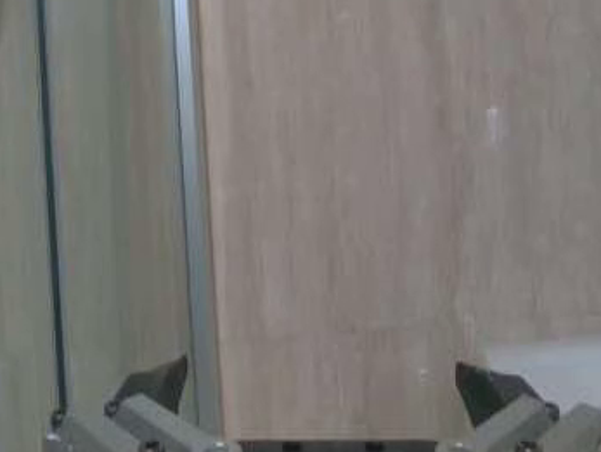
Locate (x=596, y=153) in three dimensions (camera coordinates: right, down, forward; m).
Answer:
(0.435, -0.081, 0.828)

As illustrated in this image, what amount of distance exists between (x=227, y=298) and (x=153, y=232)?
173 millimetres

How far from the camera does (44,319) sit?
47.6 cm

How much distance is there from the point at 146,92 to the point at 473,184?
487mm

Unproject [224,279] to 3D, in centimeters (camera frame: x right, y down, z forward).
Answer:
(-12.0, 6.2, 88.1)

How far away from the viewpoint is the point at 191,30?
871mm

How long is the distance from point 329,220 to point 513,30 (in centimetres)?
35.1

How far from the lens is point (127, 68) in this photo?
2.295 ft

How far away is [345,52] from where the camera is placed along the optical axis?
0.870 meters

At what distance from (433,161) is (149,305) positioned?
442 millimetres

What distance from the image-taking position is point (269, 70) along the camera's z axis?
0.881 metres

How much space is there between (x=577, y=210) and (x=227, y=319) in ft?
1.769

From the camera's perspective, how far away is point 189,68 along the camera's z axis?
0.862 meters

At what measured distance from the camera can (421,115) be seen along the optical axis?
2.819ft

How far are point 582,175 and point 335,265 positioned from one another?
0.380m

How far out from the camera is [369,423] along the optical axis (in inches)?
33.70

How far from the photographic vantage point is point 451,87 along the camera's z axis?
855mm

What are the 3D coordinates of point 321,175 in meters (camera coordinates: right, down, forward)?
(0.030, -0.059, 0.872)
